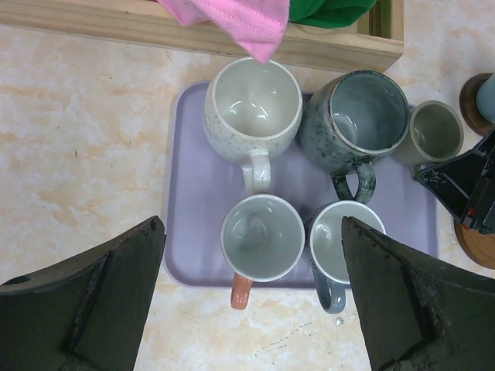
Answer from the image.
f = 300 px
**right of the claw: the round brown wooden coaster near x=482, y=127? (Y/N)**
Y.

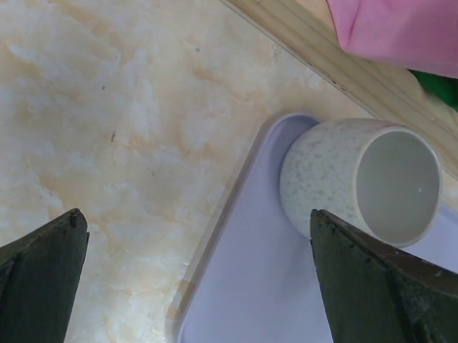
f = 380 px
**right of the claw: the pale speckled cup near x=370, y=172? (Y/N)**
Y.

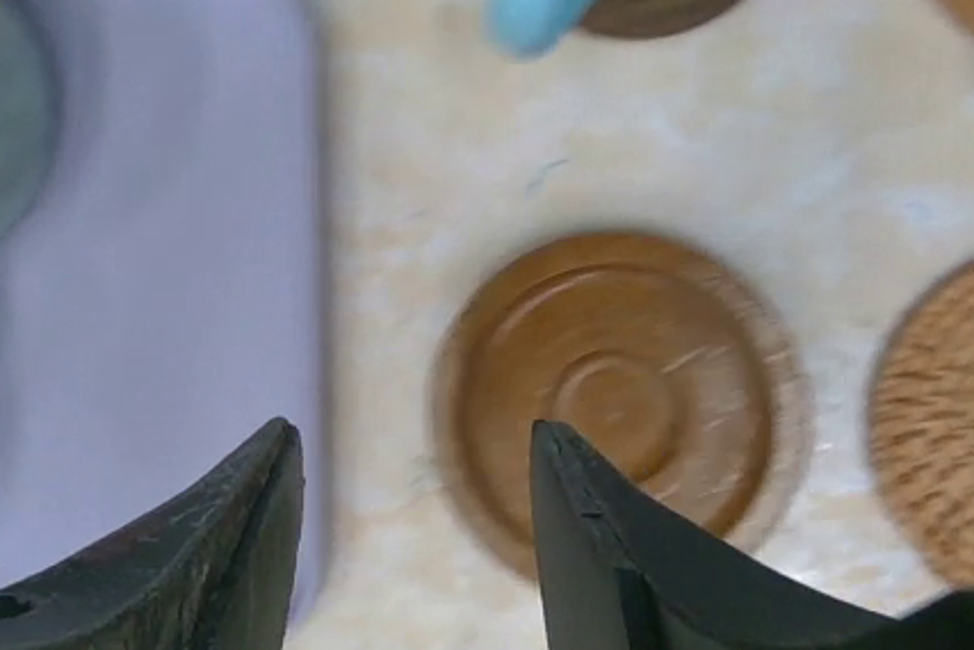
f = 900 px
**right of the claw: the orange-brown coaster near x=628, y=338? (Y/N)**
Y.

